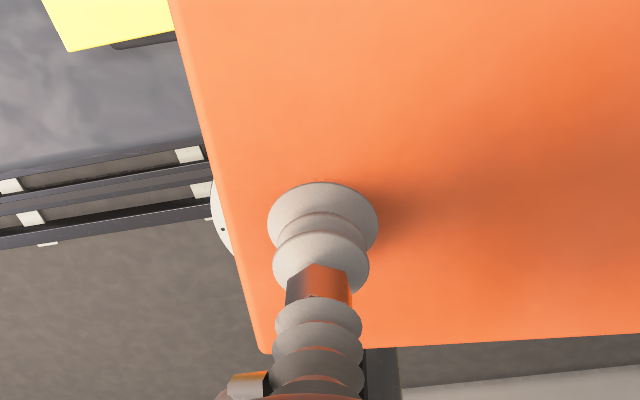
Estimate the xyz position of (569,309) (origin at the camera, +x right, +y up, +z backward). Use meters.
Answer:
(0.062, -0.027, -0.139)

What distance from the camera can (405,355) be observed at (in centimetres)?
171.4

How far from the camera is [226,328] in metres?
1.661

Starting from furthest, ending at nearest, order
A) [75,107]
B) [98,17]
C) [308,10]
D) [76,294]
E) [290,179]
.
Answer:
[76,294], [75,107], [98,17], [290,179], [308,10]

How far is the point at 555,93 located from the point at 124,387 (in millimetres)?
1987

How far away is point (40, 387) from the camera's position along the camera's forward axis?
186.7 centimetres

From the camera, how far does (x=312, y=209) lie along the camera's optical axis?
117 millimetres

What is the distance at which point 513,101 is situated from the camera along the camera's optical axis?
10.7 cm

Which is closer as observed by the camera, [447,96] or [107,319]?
[447,96]

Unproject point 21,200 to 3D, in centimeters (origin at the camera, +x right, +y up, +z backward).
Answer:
(-72.4, -0.1, -135.5)

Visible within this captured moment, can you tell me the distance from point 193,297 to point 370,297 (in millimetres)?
1514

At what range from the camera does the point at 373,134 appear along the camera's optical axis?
11.1cm

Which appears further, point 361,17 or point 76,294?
point 76,294

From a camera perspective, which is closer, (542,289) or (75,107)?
(542,289)

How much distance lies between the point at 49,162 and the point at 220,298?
50.95 inches

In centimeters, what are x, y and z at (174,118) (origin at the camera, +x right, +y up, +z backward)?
(-8.0, 4.5, -30.8)

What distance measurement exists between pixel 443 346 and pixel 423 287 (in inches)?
64.60

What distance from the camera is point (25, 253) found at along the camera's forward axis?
1499mm

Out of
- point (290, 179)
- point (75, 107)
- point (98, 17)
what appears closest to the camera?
point (290, 179)

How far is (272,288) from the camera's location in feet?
0.448

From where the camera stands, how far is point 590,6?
9.6 centimetres

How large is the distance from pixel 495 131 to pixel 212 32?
0.188 feet

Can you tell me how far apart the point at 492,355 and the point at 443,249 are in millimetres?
1714
